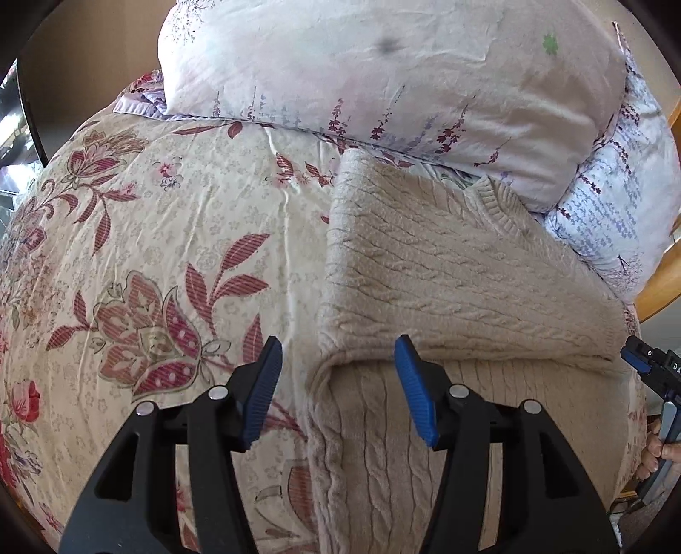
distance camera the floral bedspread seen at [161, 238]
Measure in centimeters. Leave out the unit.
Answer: 14.2
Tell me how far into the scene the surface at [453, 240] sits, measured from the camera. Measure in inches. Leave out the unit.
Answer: 7.0
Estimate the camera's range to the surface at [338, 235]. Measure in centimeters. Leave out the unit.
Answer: 15.4
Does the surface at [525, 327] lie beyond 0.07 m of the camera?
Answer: yep
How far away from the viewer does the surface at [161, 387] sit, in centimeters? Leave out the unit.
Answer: 10.4
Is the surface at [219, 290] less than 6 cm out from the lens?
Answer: nope
